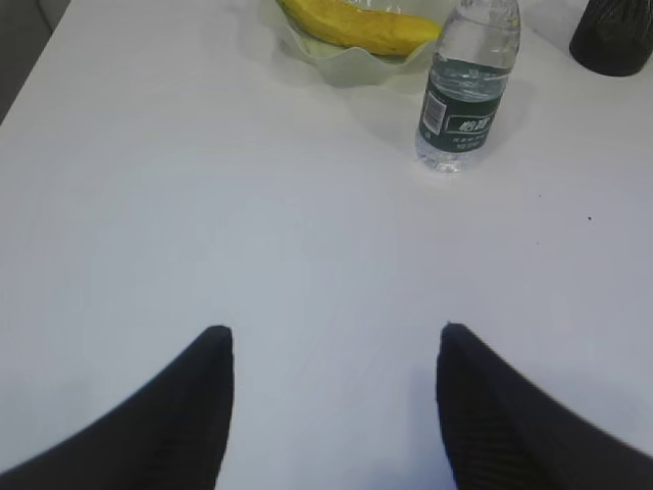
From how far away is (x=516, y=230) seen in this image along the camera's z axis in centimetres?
41.7

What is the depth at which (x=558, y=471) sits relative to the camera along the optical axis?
6.5cm

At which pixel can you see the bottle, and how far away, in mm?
[465, 87], 374 mm

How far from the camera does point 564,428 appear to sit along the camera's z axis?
0.077m

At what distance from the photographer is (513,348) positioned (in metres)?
0.357

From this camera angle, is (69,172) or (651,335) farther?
(69,172)

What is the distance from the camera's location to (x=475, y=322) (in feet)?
1.206

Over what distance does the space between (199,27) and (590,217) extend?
17.82 inches

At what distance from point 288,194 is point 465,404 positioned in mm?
348

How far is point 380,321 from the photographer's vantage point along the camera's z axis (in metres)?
0.367

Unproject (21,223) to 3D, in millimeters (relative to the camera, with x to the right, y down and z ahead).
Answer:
(-248, -4, 412)

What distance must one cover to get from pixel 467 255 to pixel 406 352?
0.099 metres

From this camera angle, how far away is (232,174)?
0.448 m

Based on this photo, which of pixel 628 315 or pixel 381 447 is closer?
pixel 381 447

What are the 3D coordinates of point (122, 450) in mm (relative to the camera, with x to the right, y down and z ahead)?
(-28, 31, 70)

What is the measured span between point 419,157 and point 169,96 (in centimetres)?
25.6

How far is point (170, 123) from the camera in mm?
483

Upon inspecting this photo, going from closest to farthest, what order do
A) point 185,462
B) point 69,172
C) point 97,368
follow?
point 185,462 → point 97,368 → point 69,172
